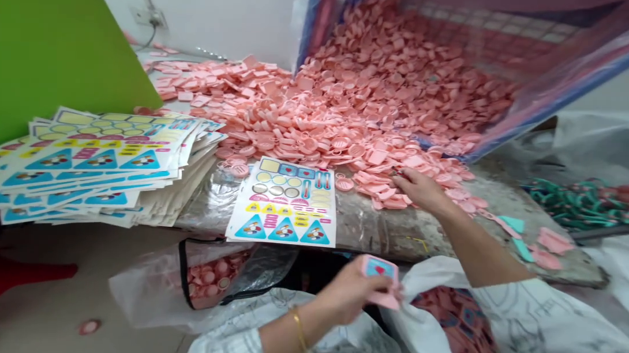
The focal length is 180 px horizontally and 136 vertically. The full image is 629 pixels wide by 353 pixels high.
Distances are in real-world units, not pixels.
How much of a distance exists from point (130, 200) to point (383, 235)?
49.5 cm

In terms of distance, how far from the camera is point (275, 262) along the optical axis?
44.9 cm

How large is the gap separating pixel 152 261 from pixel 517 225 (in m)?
0.97

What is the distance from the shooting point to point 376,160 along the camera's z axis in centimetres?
53.8

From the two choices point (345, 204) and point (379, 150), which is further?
point (379, 150)

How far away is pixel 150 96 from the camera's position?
539mm

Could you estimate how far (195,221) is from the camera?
36.4 cm

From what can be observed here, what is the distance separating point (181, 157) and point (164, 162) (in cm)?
2.9

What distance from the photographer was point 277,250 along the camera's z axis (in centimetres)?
46.9

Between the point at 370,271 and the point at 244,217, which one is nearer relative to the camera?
the point at 370,271

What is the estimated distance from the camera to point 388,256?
40.0 centimetres

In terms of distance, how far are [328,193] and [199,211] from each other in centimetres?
29.8

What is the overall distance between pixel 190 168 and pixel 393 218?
51.2cm

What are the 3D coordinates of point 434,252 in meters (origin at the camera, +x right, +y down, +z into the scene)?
(0.267, 0.226, 0.423)

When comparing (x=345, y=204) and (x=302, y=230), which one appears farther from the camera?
(x=345, y=204)

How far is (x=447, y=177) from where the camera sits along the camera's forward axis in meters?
0.59

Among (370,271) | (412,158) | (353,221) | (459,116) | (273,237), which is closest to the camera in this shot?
(370,271)

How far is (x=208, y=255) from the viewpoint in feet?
1.70

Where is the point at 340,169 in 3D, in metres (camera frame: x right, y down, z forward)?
(0.078, -0.026, 0.569)

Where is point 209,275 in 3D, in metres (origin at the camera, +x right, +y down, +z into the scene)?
(-0.372, 0.466, 0.628)

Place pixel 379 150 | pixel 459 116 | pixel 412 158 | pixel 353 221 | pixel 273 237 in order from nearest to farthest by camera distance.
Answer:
pixel 273 237, pixel 353 221, pixel 379 150, pixel 412 158, pixel 459 116

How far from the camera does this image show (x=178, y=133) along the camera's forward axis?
401 mm

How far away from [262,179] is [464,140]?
0.78 metres
